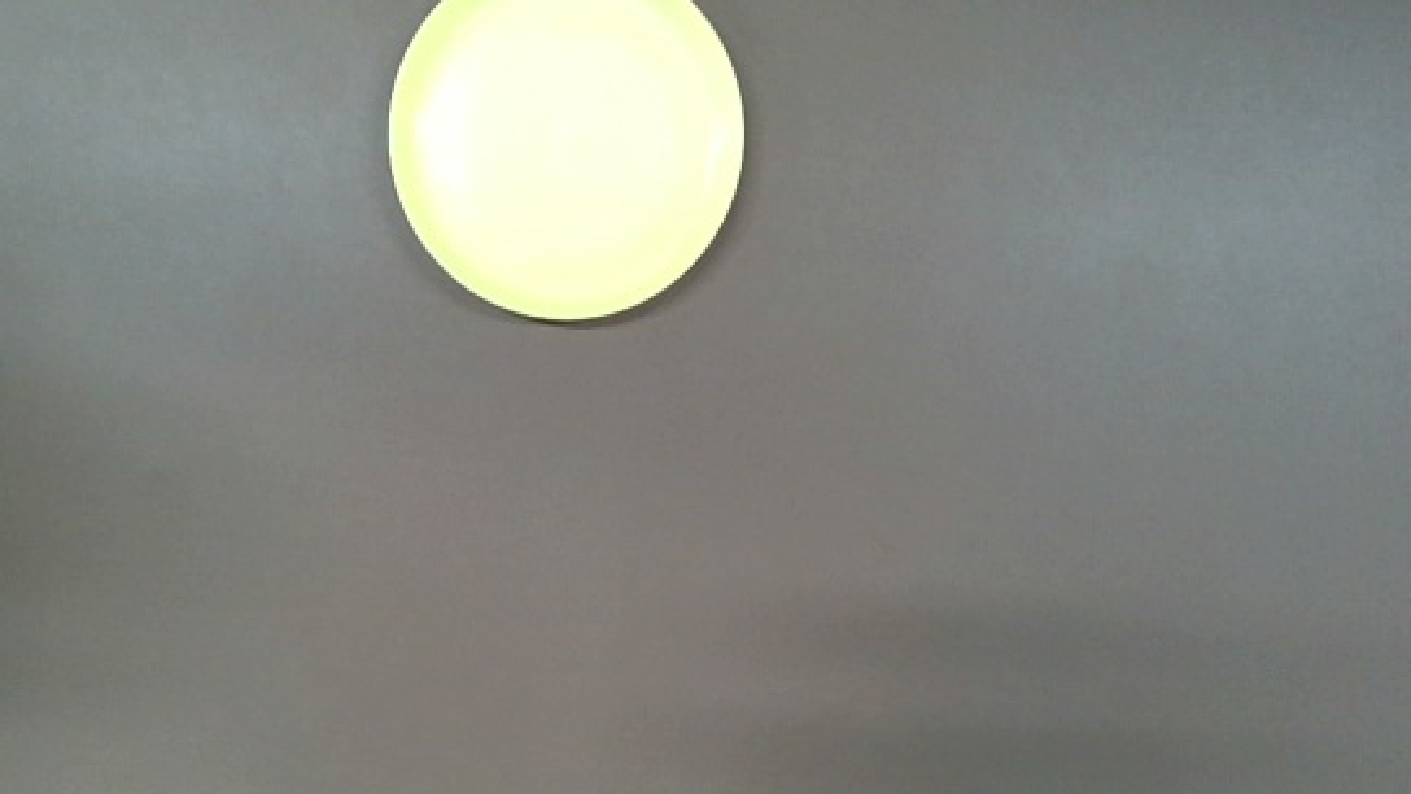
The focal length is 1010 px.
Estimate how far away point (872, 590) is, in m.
0.58
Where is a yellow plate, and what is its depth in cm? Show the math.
Pixel: (566, 99)
Edges: (390, 134), (743, 134)
Apparent size = 743 − 390 = 353 px
Real size ≈ 18.5 cm
Depth = focal length × real size ÷ apparent size = 1010 × 18.5 ÷ 353 = 52.9 cm
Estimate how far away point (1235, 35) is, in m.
0.52
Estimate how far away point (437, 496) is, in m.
0.58
